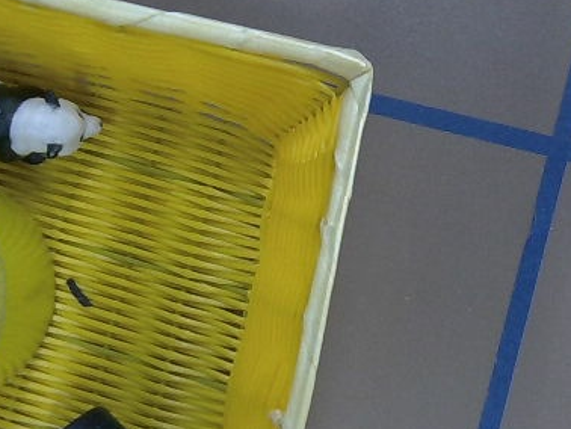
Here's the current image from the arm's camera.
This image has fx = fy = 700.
How far into the scene is the surface at x=487, y=111, counting from the camera?
Answer:
345 mm.
what's the real distance the surface at x=472, y=166 to the surface at x=67, y=166
Answer:
200 mm.
distance from camera to the surface at x=112, y=354?
Answer:
341 mm.
Checking: how far is the surface at x=53, y=384 from my camera right now?
Answer:
344 mm.
How much distance separates the camera from the surface at x=67, y=166?
Answer:
350 mm.
From the camera, how far is the surface at x=227, y=395?
Answer:
333 mm.
Are the camera and the surface at x=562, y=245 separated by more than 400 mm? (yes/no)
Answer:
No.
Judge whether the surface at x=472, y=166 lies more than 580 mm away from the camera. (yes/no)
Answer:
No.
